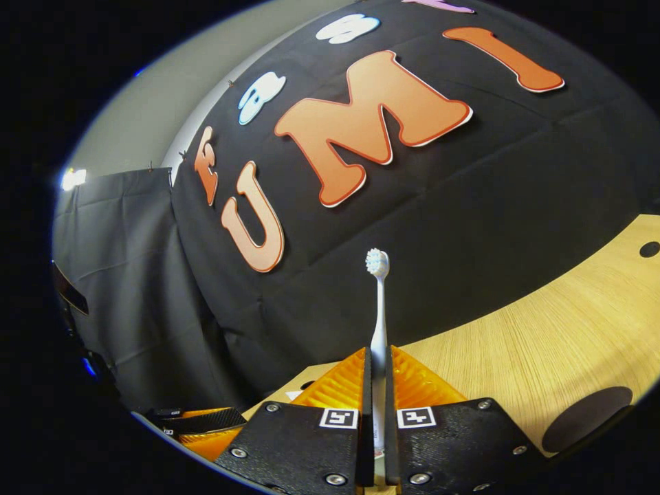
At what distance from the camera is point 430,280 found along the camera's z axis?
1.389 ft

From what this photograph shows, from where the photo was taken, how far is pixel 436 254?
402 millimetres

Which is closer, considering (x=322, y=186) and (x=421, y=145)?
(x=421, y=145)

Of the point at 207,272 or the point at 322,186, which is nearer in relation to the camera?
the point at 322,186

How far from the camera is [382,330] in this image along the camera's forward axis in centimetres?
14.2

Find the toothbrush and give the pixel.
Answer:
(378,309)

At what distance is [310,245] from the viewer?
559mm

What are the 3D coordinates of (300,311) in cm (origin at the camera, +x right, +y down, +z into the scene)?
(-9.5, 21.8, 64.2)

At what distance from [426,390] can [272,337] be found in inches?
31.85

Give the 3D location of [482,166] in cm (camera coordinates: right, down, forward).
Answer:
(26.5, -17.4, 30.2)

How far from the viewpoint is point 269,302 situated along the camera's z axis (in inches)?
28.12

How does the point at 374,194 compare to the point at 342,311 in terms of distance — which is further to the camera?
the point at 342,311

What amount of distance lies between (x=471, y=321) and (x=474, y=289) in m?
0.10

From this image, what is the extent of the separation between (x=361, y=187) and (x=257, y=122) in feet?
1.46

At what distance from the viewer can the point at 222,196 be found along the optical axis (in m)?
0.73

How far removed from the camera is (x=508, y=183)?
11.19 inches

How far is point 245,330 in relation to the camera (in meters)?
0.82

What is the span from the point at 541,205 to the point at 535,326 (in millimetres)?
259
